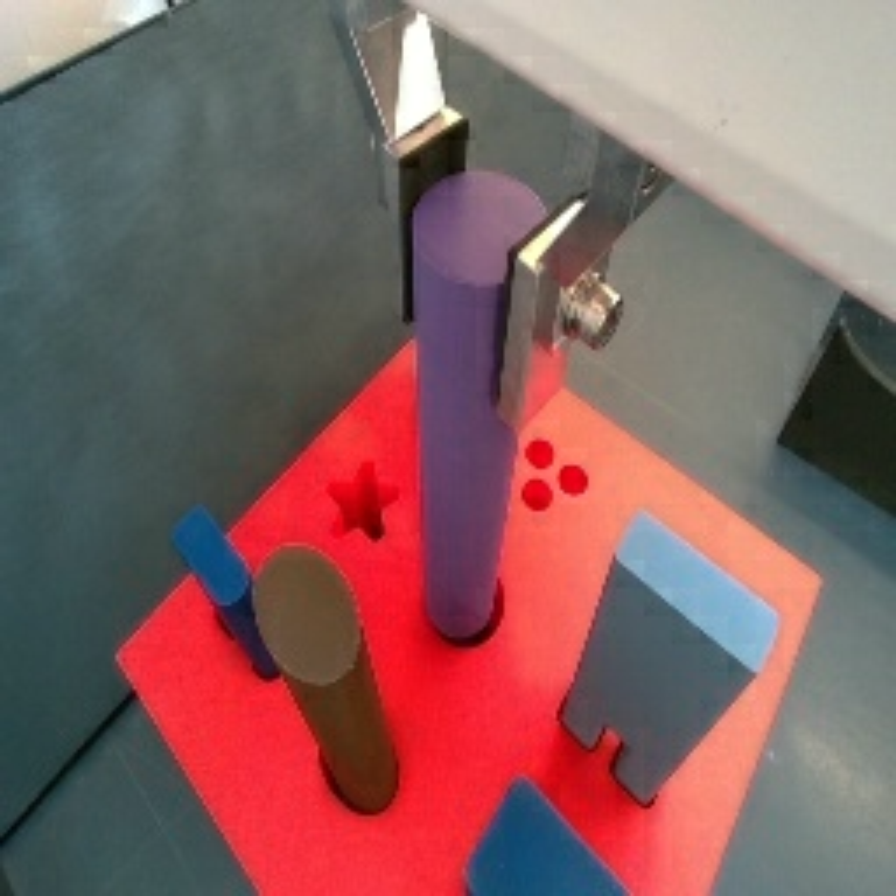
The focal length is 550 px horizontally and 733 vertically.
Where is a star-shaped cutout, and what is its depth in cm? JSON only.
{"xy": [362, 502], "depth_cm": 29.6}
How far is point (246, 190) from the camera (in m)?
0.319
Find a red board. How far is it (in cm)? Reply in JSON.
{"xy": [463, 719], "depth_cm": 22.7}
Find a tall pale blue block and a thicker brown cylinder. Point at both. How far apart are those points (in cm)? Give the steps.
Tall pale blue block: at (673, 642), depth ≈ 14.6 cm
Thicker brown cylinder: at (306, 610), depth ≈ 14.2 cm
Offset in the image plane ≈ 9.7 cm
Depth offset = 14.6 − 14.2 = 0.4 cm
Total distance = √(offset in the image plane² + depth offset²) = √(9.7² + 0.4²) = 9.7 cm
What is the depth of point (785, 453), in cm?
34.6
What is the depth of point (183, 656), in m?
0.243
